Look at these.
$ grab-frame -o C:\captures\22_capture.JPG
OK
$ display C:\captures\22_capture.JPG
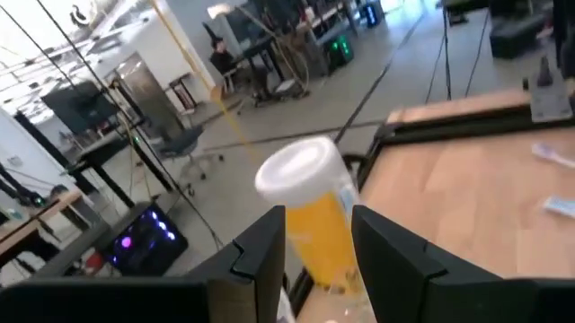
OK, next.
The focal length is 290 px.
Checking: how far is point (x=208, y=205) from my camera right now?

The distance between the lens and point (x=208, y=205) is 2.85m.

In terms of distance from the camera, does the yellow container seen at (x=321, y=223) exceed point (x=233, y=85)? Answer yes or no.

no

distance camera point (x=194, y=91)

Point (x=194, y=91) has a depth from the camera of 5.88m.

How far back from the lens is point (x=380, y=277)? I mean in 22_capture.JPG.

Along the camera's viewing axis, point (x=380, y=277) is 0.08m out.

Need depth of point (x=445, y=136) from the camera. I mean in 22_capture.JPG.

The distance between the lens and point (x=445, y=136) is 0.59m.

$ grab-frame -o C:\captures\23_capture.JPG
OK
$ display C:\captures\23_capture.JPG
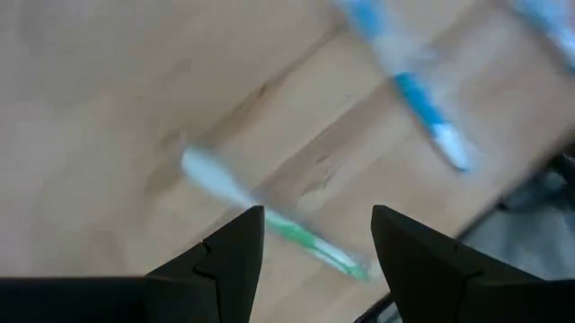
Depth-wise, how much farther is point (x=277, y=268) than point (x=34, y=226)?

From the viewpoint, point (x=277, y=268) is farther than point (x=34, y=226) by approximately 0.07m.

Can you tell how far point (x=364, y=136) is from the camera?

Point (x=364, y=136) has a depth from the camera of 0.20m.

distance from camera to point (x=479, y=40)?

From the lens, point (x=479, y=40) is about 0.20m away.

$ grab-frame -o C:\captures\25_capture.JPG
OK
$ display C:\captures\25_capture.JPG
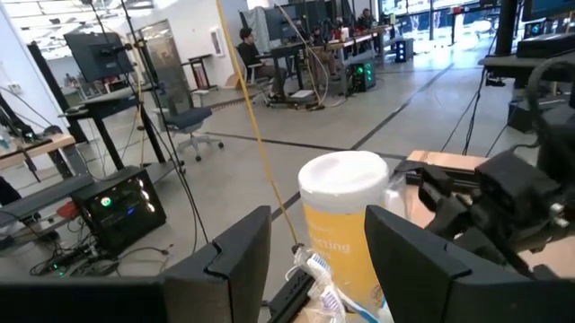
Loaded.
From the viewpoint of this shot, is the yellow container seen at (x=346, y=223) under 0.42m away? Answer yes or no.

yes

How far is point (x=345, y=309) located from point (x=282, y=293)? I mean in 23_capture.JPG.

As the crow flies, point (x=345, y=309) to point (x=282, y=293) is 0.07m.

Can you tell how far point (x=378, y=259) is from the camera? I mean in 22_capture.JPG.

The distance from the camera to point (x=378, y=259) is 0.08m.

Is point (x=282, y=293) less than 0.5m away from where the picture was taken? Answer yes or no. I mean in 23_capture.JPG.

yes

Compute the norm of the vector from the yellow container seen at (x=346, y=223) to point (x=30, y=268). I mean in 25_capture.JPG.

The Euclidean distance from the yellow container seen at (x=346, y=223) to point (x=30, y=268) measures 2.65m.

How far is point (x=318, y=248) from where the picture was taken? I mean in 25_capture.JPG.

Seen from the camera, point (x=318, y=248) lies at a depth of 0.35m.

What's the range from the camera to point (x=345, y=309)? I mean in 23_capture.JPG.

Relative to the camera, point (x=345, y=309) sits at a depth of 0.26m.

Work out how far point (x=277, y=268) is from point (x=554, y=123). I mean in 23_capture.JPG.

Measured point to point, point (x=277, y=268) and point (x=554, y=123) are 0.29m apart.

